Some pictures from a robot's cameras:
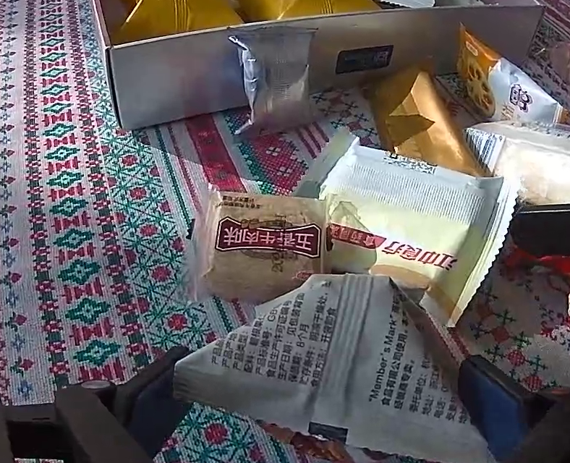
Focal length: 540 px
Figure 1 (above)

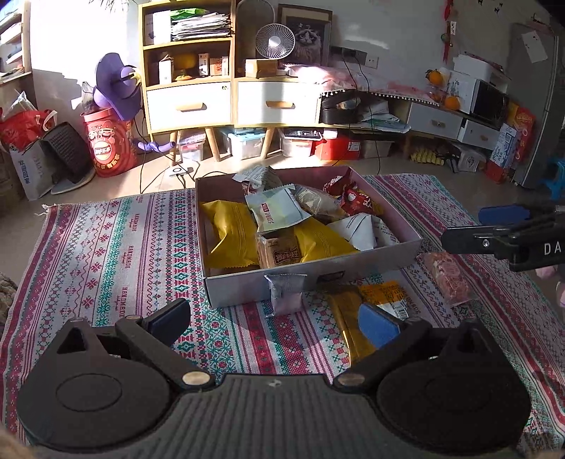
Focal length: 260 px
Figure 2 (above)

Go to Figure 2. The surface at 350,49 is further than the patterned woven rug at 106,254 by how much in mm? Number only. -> 818
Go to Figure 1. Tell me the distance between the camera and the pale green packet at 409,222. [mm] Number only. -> 187
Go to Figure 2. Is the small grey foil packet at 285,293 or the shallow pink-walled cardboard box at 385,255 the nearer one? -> small grey foil packet
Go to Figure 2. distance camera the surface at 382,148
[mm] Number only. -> 1333
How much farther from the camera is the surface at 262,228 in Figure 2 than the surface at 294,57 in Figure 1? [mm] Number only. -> 49
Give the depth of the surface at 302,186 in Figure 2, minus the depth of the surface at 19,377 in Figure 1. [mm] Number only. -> 221
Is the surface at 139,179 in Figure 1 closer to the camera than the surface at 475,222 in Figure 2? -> Yes
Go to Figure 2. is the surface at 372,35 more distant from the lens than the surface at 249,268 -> Yes
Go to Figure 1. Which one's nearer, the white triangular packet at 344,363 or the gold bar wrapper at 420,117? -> white triangular packet
